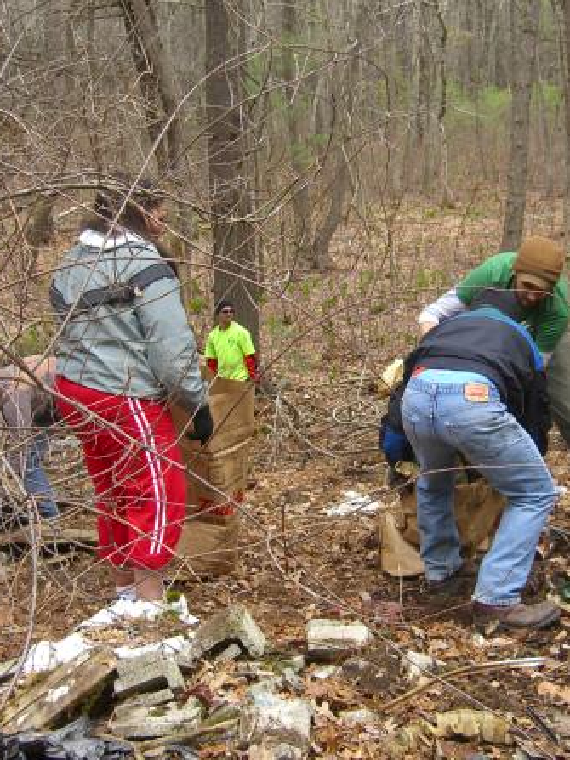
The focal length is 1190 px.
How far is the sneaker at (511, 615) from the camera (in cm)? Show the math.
Edges: (474, 617), (561, 614)
True span parallel to the image plane ~ 31.1 cm
Span in the image = sqrt((561 - 474)**2 + (617 - 614)**2) = 87 px
Distance from the camera = focal length * true span / span in the image = 1190 * 31.1 / 87 = 425.4 cm
